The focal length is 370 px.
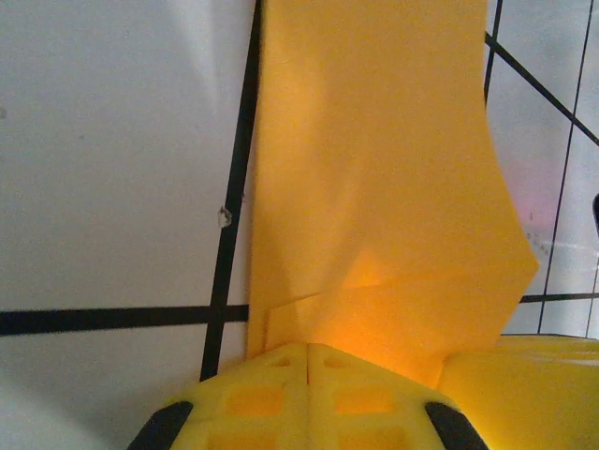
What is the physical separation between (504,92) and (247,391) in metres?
0.151

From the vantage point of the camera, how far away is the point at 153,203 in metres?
0.069

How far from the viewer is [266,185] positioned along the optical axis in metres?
0.084

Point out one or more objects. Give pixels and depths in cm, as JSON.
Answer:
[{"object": "paper", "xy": [374, 187], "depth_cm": 10.6}]

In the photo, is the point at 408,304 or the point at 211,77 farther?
the point at 408,304

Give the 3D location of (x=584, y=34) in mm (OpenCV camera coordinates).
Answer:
(155, -104, 199)

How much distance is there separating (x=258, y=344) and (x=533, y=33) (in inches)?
6.87

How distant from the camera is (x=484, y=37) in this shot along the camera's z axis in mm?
135

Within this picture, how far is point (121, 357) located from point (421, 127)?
103 mm

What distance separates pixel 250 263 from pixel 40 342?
41mm

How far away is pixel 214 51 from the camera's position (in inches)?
2.89

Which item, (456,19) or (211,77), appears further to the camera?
(456,19)

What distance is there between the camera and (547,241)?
0.652 ft

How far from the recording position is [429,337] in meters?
0.130

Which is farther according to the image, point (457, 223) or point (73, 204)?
point (457, 223)

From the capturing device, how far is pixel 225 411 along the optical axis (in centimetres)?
6.5

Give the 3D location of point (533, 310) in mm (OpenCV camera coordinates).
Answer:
(126, 45, 196)

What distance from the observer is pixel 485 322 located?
0.153m
